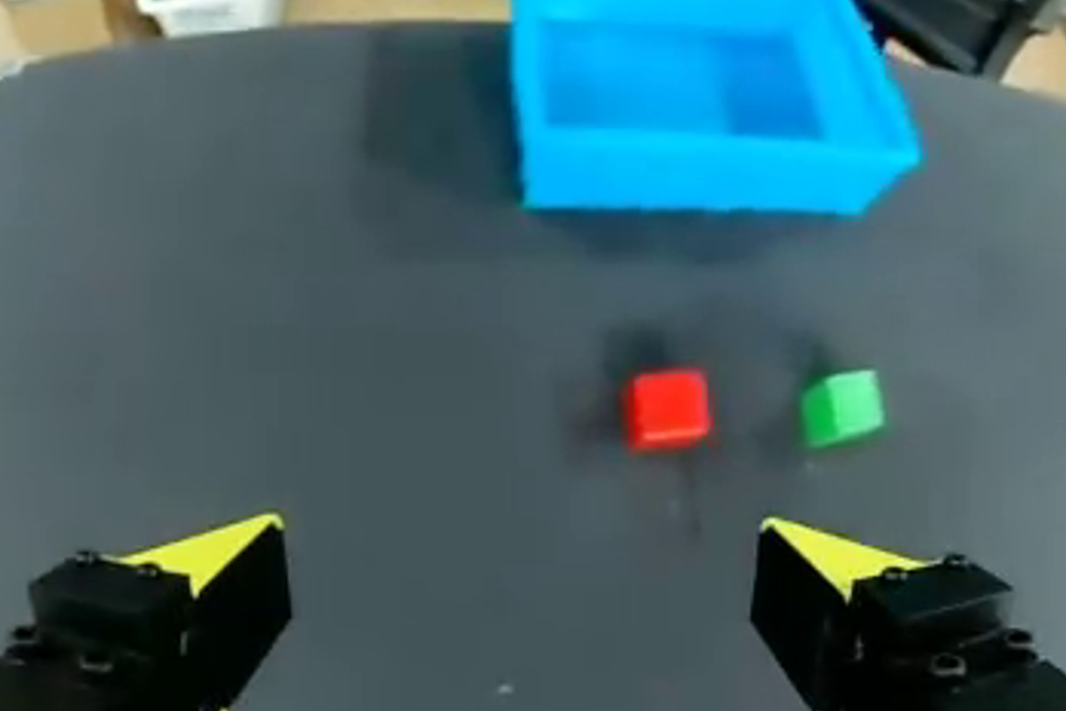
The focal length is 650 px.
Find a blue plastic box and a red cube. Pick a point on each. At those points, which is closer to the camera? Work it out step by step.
Blue plastic box: at (687, 75), depth: about 40.8 cm
Red cube: at (666, 406), depth: about 28.5 cm
Comparison: 28.5 < 40.8
Closer: red cube
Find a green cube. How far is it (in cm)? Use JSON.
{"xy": [843, 406], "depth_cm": 29.3}
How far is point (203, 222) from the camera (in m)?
0.328
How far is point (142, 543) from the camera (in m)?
0.255
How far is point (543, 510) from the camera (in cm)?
28.8
